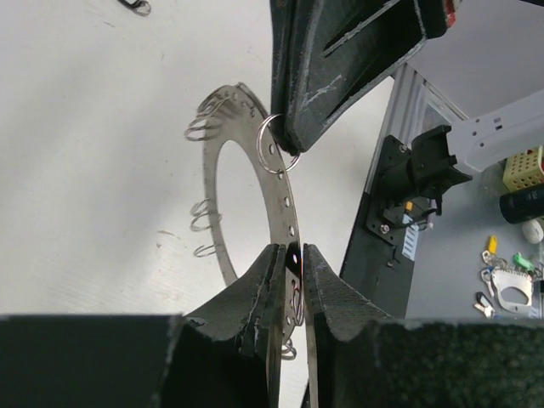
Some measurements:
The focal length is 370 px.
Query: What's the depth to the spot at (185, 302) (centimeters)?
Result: Approximately 40.5 centimeters
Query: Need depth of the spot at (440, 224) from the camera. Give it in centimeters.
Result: Approximately 65.0 centimeters
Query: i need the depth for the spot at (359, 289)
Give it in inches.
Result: Approximately 20.4 inches
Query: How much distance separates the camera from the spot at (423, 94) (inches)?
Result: Approximately 29.1 inches
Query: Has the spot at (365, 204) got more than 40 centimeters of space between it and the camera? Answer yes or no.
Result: Yes
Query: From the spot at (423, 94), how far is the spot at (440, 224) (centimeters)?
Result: Approximately 27.7 centimeters
